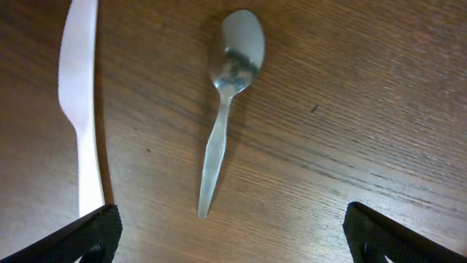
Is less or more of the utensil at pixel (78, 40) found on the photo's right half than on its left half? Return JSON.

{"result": "less"}

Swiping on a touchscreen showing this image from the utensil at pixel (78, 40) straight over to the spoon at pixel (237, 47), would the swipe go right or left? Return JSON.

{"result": "right"}

